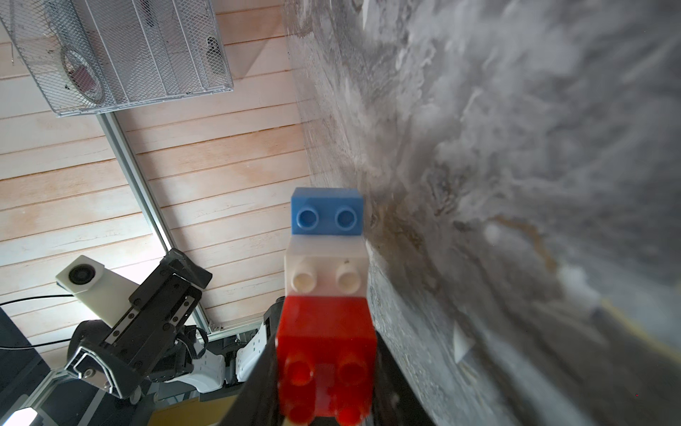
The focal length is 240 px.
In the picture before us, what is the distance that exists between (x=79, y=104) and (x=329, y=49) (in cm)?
50.1

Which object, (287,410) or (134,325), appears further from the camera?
(134,325)

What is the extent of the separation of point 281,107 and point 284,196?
0.222m

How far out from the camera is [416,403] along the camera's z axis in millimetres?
62

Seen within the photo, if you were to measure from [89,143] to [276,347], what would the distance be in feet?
2.388

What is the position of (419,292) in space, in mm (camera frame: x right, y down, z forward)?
(43, 36, 112)

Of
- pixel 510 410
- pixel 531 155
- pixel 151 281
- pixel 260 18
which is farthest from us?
pixel 260 18

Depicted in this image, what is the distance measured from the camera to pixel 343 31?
13.3cm

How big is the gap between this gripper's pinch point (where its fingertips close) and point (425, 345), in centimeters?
5.6

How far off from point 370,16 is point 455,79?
6.0 centimetres

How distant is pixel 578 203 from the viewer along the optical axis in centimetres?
4.0

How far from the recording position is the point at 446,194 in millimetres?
75

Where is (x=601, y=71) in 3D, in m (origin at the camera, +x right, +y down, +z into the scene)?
(0.039, -0.018, 0.034)

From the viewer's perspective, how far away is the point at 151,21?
1.344 ft

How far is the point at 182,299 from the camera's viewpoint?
0.312m

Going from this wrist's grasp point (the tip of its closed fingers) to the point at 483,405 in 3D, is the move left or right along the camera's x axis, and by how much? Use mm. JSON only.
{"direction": "right", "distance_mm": 53}

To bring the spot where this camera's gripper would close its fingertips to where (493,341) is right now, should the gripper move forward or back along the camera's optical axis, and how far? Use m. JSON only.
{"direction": "back", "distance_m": 0.026}

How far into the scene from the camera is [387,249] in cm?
14.4

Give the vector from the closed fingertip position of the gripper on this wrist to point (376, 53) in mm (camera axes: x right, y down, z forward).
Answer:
(20, -113, 6)

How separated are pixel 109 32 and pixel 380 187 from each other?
54.4 cm

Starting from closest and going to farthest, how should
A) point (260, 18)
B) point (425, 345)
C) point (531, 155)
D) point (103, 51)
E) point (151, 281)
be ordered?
point (531, 155) → point (425, 345) → point (151, 281) → point (103, 51) → point (260, 18)

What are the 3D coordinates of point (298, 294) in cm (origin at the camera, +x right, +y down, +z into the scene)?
(-1.1, 3.0, 9.0)

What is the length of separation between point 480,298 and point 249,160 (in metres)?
0.625

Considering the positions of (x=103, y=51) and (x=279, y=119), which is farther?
(x=279, y=119)

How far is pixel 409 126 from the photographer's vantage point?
3.48 inches

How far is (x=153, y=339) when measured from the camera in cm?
26.9
